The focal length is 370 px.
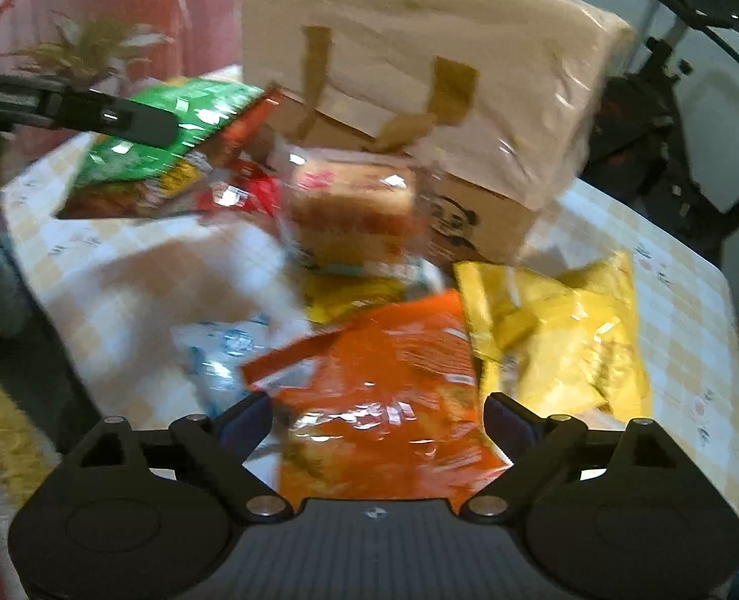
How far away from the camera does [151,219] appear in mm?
293

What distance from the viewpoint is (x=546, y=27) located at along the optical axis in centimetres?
13.1

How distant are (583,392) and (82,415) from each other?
0.29 meters

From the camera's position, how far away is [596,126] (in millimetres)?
1110

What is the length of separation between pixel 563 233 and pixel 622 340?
19.2 cm

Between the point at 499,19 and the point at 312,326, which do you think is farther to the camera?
the point at 312,326

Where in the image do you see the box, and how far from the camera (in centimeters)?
(431, 62), 18.5 centimeters

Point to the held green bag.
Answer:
[203, 110]

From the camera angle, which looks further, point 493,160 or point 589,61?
point 493,160

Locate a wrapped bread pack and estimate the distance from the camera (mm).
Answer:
[355, 209], 208 mm

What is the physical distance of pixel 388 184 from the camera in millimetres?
202

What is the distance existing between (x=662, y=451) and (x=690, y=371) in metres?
0.28

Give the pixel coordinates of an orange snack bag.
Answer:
[385, 391]

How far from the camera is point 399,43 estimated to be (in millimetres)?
187

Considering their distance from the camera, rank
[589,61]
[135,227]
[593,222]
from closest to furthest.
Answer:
[589,61] < [135,227] < [593,222]

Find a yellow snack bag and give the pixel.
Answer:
(557, 335)

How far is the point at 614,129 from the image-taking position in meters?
1.02

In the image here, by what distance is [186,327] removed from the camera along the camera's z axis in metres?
0.23

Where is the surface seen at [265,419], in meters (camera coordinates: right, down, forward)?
(-0.033, 0.037, 0.111)

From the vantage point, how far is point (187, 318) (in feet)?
0.77

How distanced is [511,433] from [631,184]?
1320 mm

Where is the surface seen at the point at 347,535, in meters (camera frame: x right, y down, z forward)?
(-0.003, 0.035, 0.049)
